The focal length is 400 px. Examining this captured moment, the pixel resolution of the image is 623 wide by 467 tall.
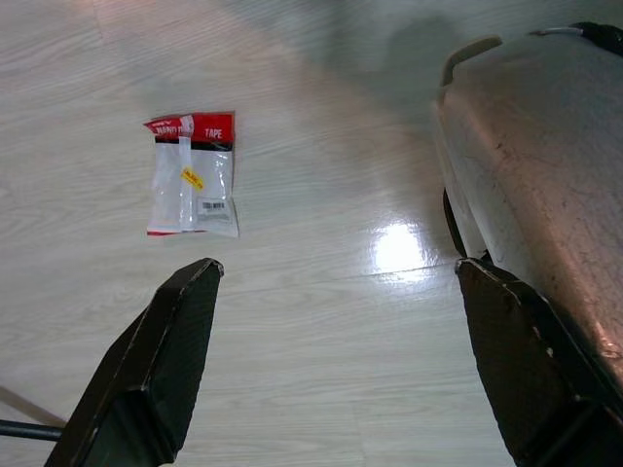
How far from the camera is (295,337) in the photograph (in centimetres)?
57.2

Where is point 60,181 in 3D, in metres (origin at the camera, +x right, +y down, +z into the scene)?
(-0.372, -0.074, 0.576)

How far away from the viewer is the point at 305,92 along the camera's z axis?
0.487 metres

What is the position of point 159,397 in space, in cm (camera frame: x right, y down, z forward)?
(-2.7, 2.8, 6.8)

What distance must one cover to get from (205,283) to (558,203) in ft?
0.289

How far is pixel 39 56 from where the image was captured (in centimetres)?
53.0

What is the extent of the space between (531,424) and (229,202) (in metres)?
0.492

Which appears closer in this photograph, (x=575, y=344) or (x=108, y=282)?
(x=575, y=344)

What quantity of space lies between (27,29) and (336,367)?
62.3cm

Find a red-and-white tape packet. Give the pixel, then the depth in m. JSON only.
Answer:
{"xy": [193, 175], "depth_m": 0.526}

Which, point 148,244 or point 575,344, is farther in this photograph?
point 148,244

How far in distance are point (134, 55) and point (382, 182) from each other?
14.18 inches

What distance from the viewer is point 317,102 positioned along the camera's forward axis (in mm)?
487

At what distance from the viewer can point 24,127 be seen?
561mm

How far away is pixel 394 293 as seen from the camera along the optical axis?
534 mm

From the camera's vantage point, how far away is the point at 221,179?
520 mm

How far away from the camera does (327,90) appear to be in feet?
1.578
